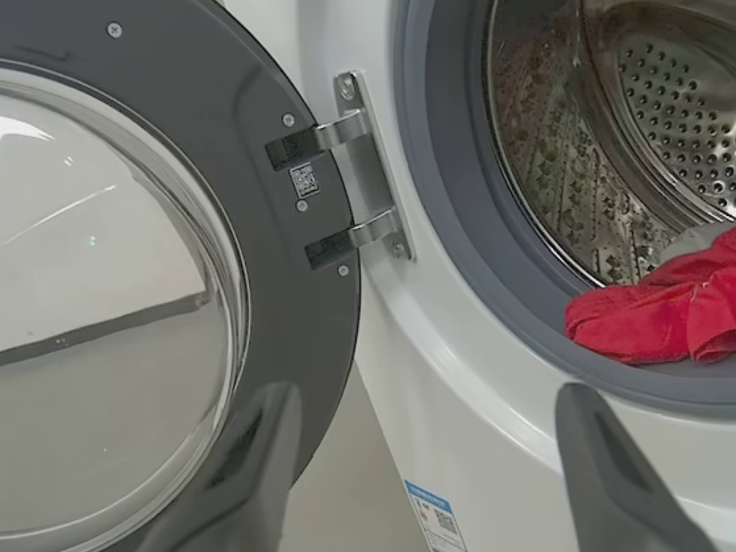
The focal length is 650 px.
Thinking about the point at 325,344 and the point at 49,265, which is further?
the point at 325,344

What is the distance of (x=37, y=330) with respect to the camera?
1.196 ft

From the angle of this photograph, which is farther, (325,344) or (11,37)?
(325,344)

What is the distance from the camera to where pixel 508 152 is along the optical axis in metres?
0.44

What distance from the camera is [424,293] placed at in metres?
0.46

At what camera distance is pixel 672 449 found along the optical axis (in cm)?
36.4

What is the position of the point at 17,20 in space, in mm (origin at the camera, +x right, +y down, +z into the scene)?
(-178, -130, 335)

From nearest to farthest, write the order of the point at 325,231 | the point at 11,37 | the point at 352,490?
the point at 11,37
the point at 325,231
the point at 352,490

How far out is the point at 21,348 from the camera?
0.36 m

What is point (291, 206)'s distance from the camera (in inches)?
16.24

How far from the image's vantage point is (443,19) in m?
0.36

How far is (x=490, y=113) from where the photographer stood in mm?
421

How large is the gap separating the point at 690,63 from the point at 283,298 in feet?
1.30

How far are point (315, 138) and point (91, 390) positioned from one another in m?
0.20

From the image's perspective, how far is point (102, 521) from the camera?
0.41 meters

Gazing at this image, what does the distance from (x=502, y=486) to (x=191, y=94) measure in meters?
0.35

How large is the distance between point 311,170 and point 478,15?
138 mm

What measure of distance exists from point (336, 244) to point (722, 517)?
0.29 m

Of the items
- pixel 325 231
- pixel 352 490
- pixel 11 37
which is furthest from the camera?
pixel 352 490

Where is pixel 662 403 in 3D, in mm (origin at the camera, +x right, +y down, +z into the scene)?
(172, 74, 357)

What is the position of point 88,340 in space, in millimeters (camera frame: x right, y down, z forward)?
(-160, 38, 376)

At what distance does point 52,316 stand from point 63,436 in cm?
7.6

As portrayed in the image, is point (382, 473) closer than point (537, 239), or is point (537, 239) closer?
point (537, 239)
